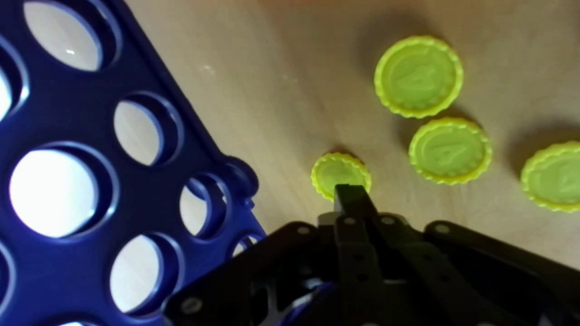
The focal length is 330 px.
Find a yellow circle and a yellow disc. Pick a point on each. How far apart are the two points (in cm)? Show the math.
Yellow circle: at (550, 172), depth ≈ 13.0 cm
Yellow disc: at (419, 69), depth ≈ 12.4 cm
Offset in the image plane ≈ 6.6 cm
Depth offset = 13.0 − 12.4 = 0.6 cm
Total distance = √(offset in the image plane² + depth offset²) = √(6.6² + 0.6²) = 6.6 cm
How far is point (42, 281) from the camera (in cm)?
8.3
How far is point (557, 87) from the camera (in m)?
0.116
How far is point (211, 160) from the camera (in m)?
0.130
